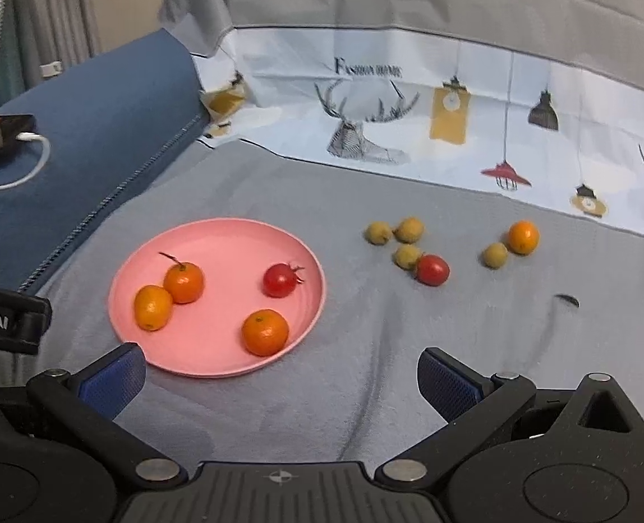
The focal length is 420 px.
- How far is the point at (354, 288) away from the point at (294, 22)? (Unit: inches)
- About 19.1 in, straight-line.
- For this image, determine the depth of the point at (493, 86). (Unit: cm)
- 61.6 cm or so.
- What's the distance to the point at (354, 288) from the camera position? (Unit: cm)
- It's roughly 41.3 cm from the lens.
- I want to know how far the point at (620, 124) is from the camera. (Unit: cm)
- About 57.2 cm.
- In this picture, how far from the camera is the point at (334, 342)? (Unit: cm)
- 36.0 cm from the camera.
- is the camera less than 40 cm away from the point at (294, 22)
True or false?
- False
